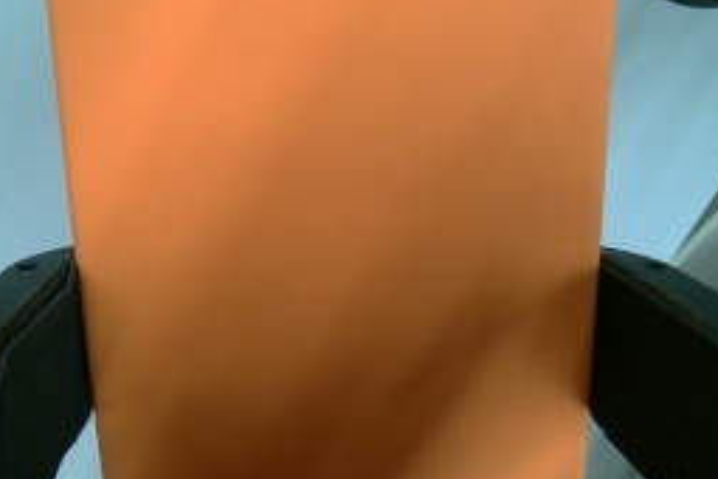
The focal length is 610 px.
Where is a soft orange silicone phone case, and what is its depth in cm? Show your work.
Pixel: (333, 97)
Opposite edges: (83, 281), (592, 281)
Size in pixels = 592 − 83 = 509 px
Real size ≈ 6.8 cm
Distance from the camera = focal length × real size ÷ size in pixels = 610 × 6.8 ÷ 509 = 8.1 cm
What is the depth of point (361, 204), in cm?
7.8
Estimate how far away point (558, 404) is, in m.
0.084
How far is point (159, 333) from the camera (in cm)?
8.1
